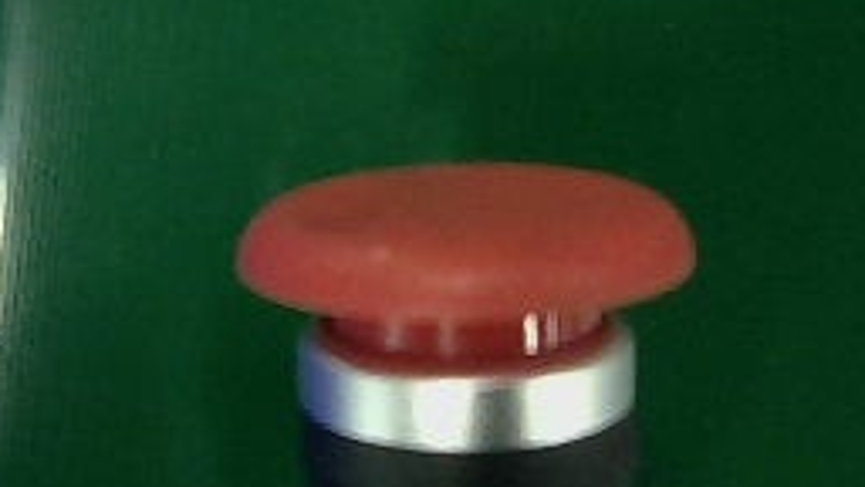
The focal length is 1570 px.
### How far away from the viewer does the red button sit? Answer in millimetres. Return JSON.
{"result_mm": 137}

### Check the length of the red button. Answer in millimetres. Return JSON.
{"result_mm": 41}

